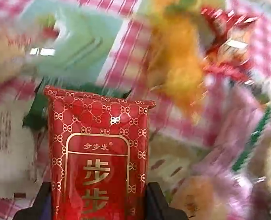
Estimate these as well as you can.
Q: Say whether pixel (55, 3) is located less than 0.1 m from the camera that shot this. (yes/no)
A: No.
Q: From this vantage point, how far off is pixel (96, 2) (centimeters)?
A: 27.6 cm.
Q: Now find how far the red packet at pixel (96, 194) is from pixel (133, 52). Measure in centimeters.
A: 17.5 cm.
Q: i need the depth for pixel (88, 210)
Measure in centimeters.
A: 10.8 cm.
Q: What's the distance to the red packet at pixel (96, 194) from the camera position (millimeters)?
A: 111 mm.
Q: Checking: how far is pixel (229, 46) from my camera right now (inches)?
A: 9.0 in.
